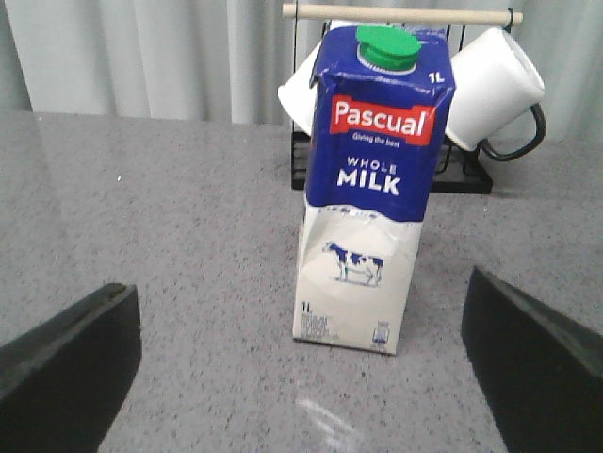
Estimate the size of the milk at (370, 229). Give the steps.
True size ~ 20.5 cm
Opposite edges: (361, 347), (387, 31)
Size in pixels = sqrt((387 - 361)**2 + (347 - 31)**2) = 317 px
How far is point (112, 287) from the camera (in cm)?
9.4
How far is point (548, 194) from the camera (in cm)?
52.6
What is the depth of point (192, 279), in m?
0.39
